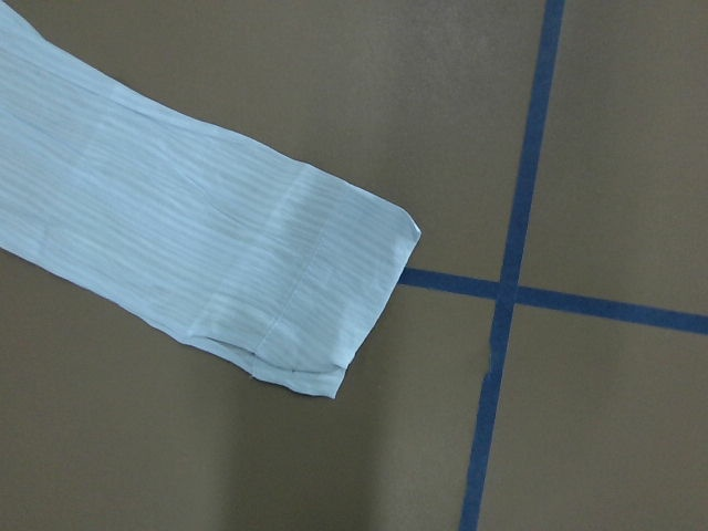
> Range to the surface at column 320, row 425 in inches? A rough figure will do.
12 inches, roughly.
> Range to the surface at column 323, row 492 in inches? A rough figure will do.
12 inches, roughly.
> Range to the surface at column 662, row 228 in inches? A rough figure will do.
11 inches, roughly.
